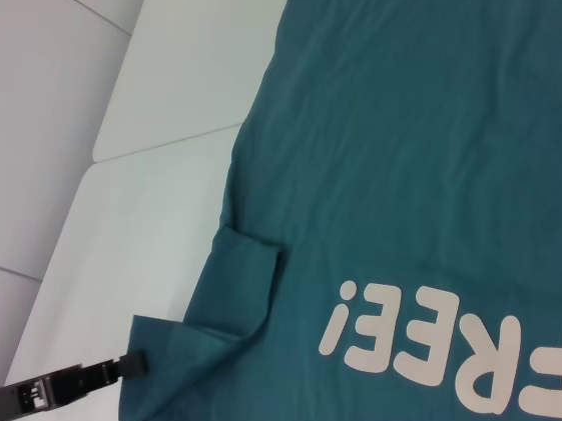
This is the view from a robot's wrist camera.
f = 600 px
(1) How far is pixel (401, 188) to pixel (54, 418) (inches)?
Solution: Approximately 17.8 in.
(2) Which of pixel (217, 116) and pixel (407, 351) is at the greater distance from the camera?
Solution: Pixel (217, 116).
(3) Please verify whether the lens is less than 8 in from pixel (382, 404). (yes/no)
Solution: No.
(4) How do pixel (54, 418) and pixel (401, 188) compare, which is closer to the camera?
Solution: Pixel (401, 188).
